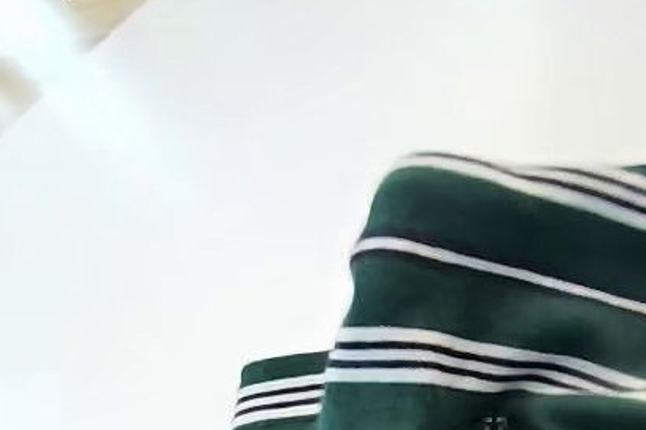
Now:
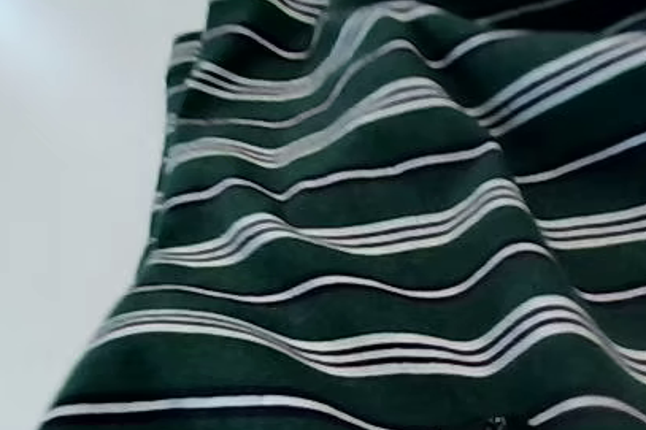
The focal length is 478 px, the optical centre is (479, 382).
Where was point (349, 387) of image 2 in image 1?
moved
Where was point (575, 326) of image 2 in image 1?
moved
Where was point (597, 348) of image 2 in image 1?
moved
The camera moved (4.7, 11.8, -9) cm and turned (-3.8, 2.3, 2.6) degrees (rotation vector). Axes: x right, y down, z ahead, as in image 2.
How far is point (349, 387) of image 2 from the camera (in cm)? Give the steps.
In image 1: it moved, so can't triangulate
Depth ~ 11.2 cm
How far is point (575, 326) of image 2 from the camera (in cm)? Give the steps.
In image 1: it moved, so can't triangulate
Depth ~ 10.6 cm
